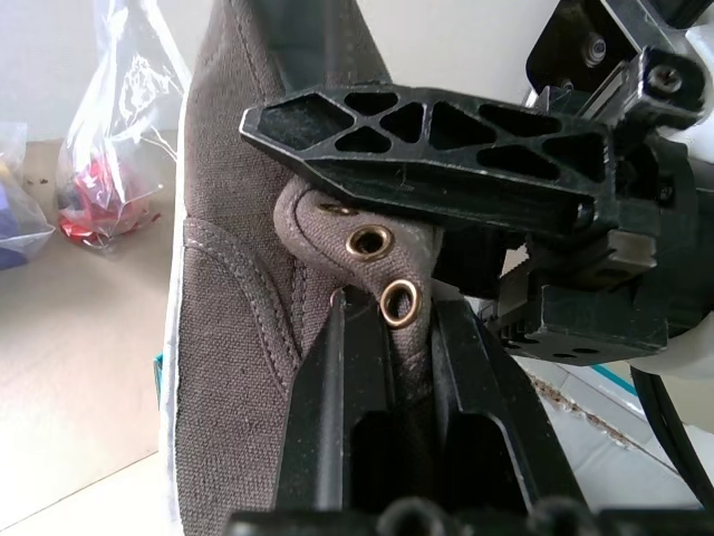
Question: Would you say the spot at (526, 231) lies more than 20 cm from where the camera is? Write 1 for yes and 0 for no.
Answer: 0

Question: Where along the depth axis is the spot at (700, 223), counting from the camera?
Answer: 9.0 cm.

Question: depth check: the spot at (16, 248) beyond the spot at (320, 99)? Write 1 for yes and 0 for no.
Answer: 1

